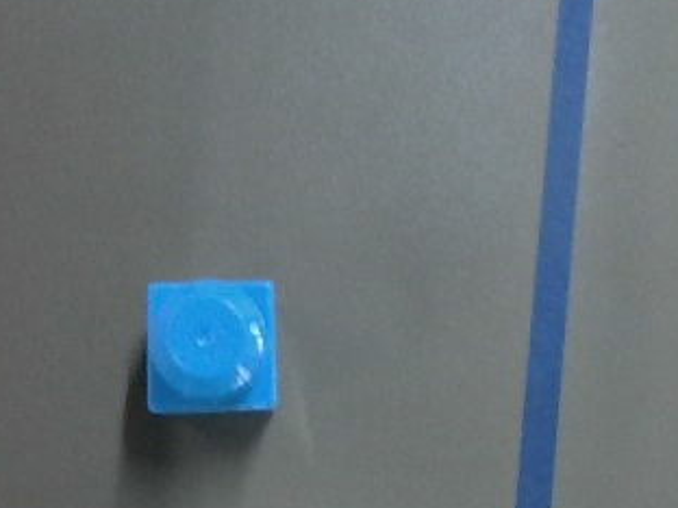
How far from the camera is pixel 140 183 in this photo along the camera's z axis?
286mm

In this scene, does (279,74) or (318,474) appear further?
(279,74)

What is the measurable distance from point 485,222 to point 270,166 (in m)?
0.064

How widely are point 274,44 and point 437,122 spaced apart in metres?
0.053

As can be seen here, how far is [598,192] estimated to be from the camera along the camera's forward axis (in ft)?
0.967

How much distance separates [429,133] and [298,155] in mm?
38

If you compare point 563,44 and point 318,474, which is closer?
point 318,474

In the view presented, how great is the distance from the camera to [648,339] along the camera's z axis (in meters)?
0.288

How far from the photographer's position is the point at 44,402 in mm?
273

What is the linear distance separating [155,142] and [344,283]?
6.8cm

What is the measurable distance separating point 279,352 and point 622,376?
97 millimetres

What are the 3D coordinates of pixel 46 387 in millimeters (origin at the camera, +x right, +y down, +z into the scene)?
(-81, 37, 273)

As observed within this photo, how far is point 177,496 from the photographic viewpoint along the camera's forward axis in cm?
27.0

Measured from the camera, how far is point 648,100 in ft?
0.987

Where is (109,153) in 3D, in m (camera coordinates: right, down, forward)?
(-0.066, -0.029, 0.287)

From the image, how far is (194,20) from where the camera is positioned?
0.972 ft

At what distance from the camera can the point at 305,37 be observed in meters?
0.298

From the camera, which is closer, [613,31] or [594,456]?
[594,456]

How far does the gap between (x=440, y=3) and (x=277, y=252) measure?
0.089 m

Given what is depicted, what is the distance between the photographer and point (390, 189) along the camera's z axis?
0.291 meters

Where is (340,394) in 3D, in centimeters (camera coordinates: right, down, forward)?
(0.0, 3.9, 27.9)
